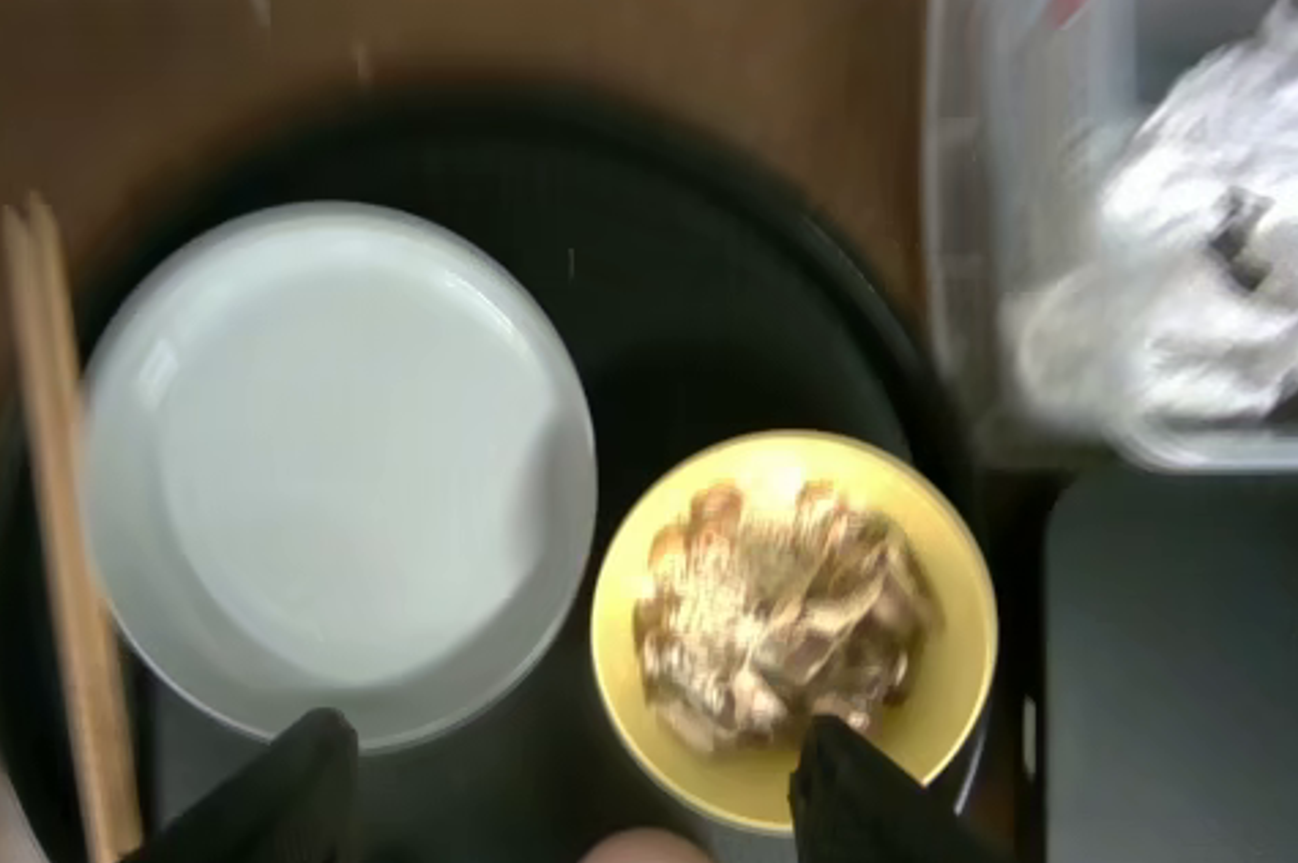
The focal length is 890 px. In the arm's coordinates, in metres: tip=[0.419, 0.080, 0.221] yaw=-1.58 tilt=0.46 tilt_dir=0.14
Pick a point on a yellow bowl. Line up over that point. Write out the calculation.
Yellow bowl: at (730, 787)
Going straight down, the gripper lands at: (615, 556)
Error right in the picture ≈ 0.037 m
Error up in the picture ≈ -0.074 m
Picture right, in the arm's axes = (cos(yaw), sin(yaw)) = (cos(-1.58), sin(-1.58)) = (-0.009, -1.000)
Picture up, in the arm's axes = (-sin(yaw), cos(yaw)) = (1.000, -0.009)
Move = error right * picture right + error up * picture up = 0.037 * (-0.009, -1.000) + (-0.074) * (1.000, -0.009) = (-0.074, -0.036) m
Goal = tip + move = (0.419, 0.080) + (-0.074, -0.036) = (0.345, 0.044) m
Length of the move = sqrt((-0.074)^2 + (-0.036)^2) = 0.082 m
Lined up already (within 0.02 m)? 0.082 >= 0.02, so no
